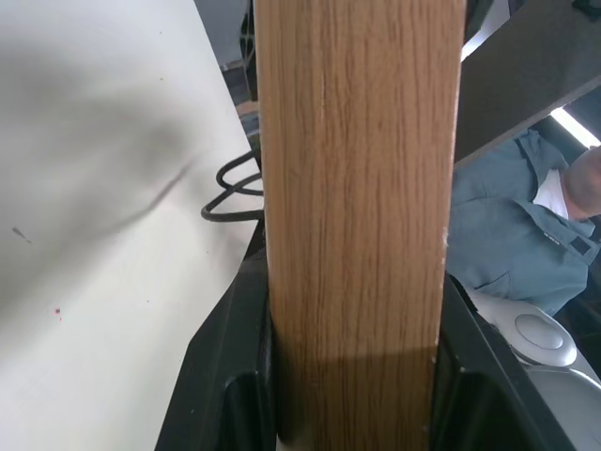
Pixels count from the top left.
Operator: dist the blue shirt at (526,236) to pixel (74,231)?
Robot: roughly 35.0 inches
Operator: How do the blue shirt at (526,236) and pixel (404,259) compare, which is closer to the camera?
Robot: Pixel (404,259) is closer to the camera.
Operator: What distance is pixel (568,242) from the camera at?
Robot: It's 32.5 inches away.
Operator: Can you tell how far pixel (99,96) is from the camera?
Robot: It's 9.7 inches away.
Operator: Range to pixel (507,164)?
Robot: It's about 35.1 inches away.
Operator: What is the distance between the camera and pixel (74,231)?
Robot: Estimated at 7.8 inches.
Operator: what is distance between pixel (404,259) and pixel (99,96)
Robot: Looks like 10.2 inches.
